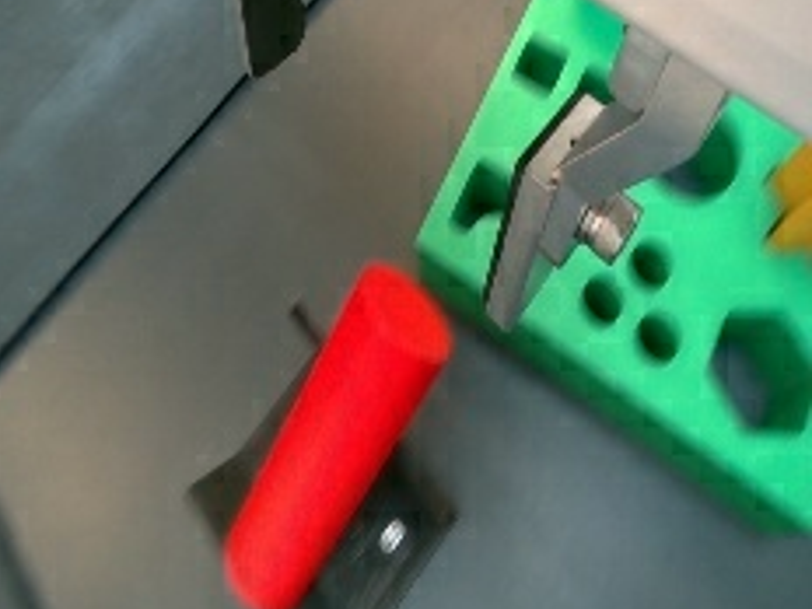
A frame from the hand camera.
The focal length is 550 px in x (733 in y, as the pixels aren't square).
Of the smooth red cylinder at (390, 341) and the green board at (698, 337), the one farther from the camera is the green board.
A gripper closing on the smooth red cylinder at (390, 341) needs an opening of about 5.1 cm.
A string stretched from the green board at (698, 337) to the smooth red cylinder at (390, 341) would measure 18.0 cm.
